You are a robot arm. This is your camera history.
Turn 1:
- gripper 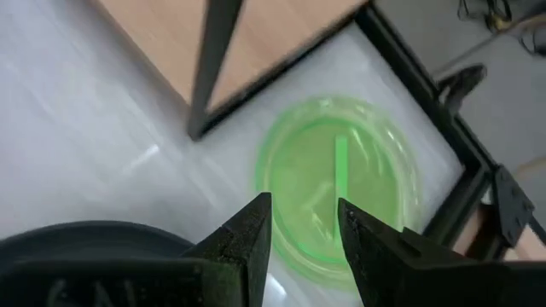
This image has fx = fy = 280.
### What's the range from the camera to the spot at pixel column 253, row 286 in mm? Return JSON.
{"value_mm": 71}

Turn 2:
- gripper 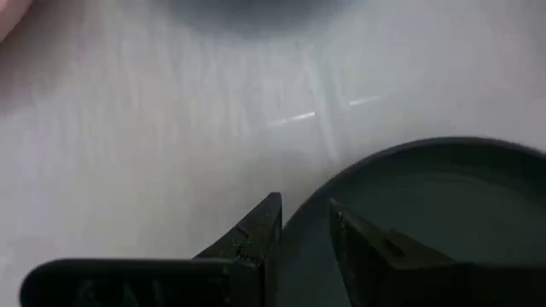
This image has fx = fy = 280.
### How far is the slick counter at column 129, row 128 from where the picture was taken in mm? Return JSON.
{"value_mm": 157}

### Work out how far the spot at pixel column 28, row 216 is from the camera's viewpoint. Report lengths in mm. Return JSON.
{"value_mm": 155}

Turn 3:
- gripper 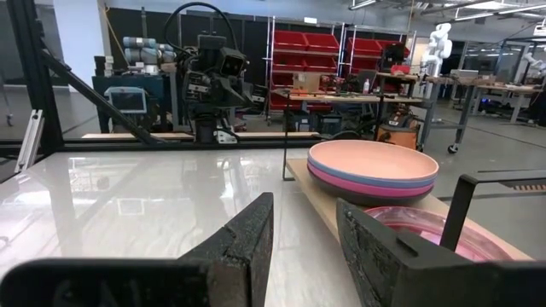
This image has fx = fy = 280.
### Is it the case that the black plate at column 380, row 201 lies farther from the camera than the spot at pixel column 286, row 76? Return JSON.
{"value": false}

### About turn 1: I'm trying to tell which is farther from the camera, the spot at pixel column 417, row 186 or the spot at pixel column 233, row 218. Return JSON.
{"value": "spot at pixel column 417, row 186"}

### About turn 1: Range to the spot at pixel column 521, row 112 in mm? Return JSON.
{"value_mm": 1747}

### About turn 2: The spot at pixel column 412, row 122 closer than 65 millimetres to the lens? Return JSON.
{"value": false}

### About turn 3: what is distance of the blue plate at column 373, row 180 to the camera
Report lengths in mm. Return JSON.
{"value_mm": 355}

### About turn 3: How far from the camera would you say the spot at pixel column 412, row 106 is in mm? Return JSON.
{"value_mm": 3218}

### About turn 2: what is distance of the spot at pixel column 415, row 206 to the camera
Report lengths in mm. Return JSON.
{"value_mm": 145}

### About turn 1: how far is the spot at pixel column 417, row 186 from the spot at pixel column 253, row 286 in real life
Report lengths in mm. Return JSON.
{"value_mm": 233}

